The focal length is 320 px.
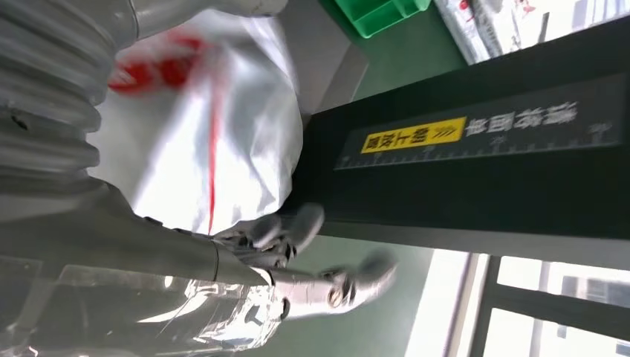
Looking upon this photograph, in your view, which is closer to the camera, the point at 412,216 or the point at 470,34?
the point at 412,216

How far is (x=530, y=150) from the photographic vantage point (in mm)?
178

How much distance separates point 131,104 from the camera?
0.273 m

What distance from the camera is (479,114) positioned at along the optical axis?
21.8cm

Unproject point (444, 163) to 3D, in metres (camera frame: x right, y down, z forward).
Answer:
(0.088, -0.012, 0.217)

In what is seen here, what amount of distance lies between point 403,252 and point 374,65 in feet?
1.066

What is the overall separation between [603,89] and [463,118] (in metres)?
0.075

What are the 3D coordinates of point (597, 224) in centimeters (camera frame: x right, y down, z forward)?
(12.4, 1.9, 13.8)

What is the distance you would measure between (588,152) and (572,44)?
0.085 metres

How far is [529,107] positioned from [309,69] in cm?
27.7

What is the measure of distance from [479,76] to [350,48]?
0.269 m

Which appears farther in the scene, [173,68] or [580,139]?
[173,68]

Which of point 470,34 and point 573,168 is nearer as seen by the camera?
point 573,168

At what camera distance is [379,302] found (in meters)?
0.528

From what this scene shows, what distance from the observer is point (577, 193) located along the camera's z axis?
0.493ft

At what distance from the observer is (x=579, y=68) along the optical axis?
184 mm

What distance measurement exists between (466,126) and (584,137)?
69 millimetres

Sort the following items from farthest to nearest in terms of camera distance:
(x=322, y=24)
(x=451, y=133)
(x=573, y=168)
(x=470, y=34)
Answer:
(x=470, y=34) → (x=322, y=24) → (x=451, y=133) → (x=573, y=168)

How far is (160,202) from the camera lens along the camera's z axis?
0.923 feet

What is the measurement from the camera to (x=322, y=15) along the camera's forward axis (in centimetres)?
43.8

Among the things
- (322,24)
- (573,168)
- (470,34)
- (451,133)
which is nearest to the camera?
(573,168)

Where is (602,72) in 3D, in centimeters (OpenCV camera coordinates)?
(15.8, -6.0, 17.4)

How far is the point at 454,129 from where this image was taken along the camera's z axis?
227mm
